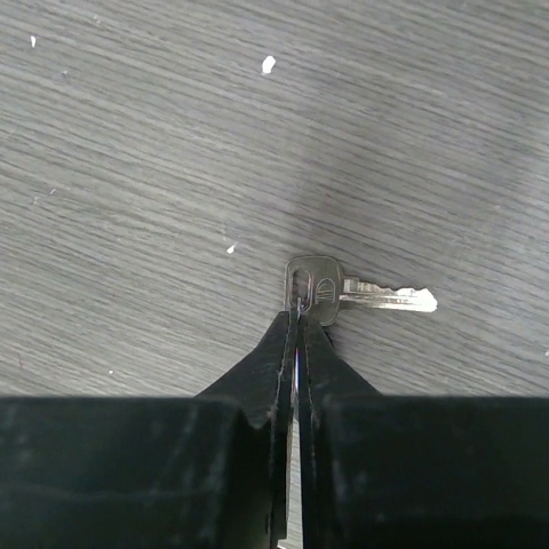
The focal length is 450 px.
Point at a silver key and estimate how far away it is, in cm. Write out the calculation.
Position in the image: (317, 280)
Edges: (285, 291), (428, 291)
Span in the image = 428 − 285 = 143 px
True span ≈ 5.0 cm
Depth = focal length × true span ÷ span in the image = 450 × 5.0 ÷ 143 = 15.7 cm
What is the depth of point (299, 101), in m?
0.141
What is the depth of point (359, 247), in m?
0.153
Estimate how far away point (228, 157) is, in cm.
15.0
